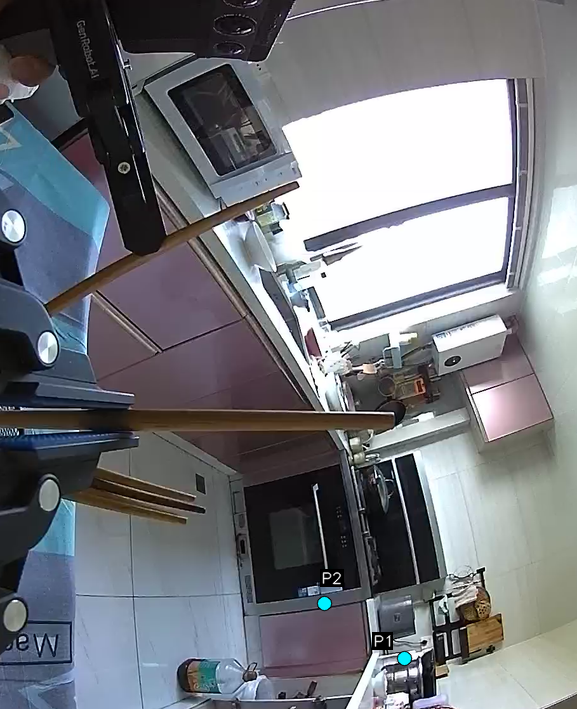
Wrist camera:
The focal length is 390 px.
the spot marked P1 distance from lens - 1.5 metres
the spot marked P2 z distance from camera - 1.8 metres
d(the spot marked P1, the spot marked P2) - 0.6 metres
